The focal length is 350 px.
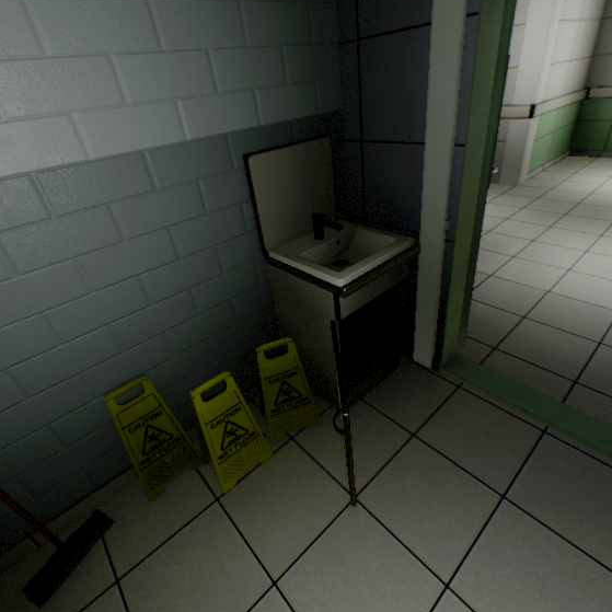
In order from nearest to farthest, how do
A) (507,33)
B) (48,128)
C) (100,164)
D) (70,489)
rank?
(48,128)
(100,164)
(507,33)
(70,489)

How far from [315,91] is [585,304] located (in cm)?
266

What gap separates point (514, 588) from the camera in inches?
54.5

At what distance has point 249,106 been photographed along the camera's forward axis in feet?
5.54

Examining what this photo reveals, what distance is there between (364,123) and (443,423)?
1.80 m

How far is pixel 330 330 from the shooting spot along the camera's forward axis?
1855 millimetres

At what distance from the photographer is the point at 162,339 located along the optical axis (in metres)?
1.82

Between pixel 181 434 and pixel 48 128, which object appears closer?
pixel 48 128

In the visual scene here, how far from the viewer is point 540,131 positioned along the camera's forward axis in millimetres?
5430

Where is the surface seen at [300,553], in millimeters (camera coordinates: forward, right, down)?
(1589, -22, 1105)

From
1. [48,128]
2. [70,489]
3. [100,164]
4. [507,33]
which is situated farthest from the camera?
[70,489]

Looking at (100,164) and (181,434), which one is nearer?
(100,164)

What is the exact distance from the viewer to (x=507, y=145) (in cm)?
534

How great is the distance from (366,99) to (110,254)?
1541 millimetres

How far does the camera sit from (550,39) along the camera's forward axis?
4540mm

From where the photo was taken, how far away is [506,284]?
3.19 meters

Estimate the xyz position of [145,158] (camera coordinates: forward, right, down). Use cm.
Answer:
(148, -67, -62)

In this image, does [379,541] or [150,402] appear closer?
[379,541]

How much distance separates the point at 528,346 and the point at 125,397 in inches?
103

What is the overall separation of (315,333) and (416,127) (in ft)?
3.94

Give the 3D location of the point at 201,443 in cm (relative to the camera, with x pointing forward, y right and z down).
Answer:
(189, -55, 73)

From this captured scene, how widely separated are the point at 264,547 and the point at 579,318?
274cm

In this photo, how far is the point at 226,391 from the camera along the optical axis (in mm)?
1746
